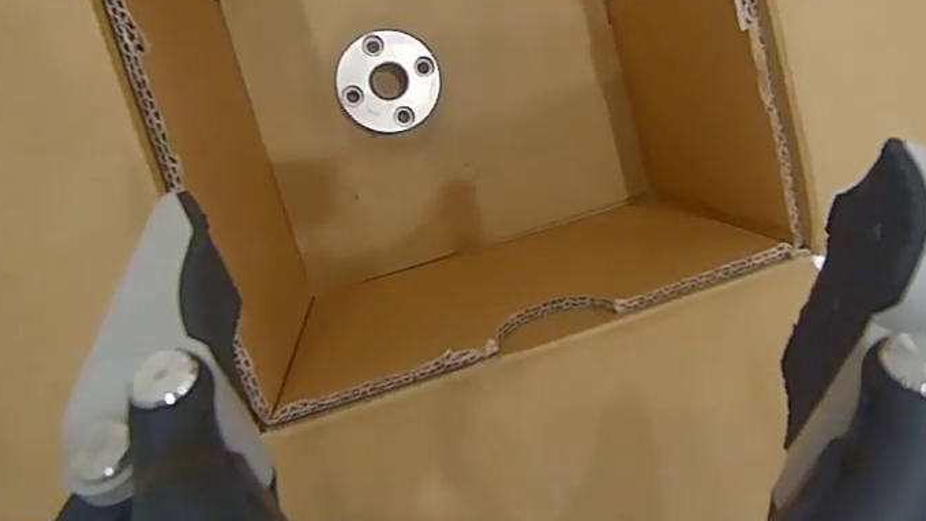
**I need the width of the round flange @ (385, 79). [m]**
I'd put it at 0.055 m.

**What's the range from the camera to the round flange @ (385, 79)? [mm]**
Somewhere near 368 mm.

